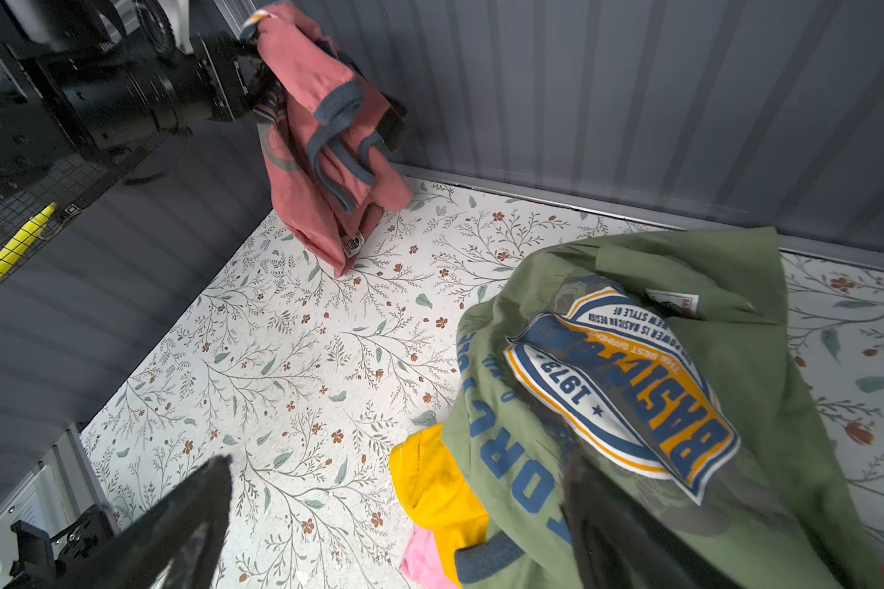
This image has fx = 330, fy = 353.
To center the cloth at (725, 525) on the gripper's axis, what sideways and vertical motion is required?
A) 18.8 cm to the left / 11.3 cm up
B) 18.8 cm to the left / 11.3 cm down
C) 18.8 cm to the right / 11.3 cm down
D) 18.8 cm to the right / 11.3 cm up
C

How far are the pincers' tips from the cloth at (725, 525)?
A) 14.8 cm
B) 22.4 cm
B

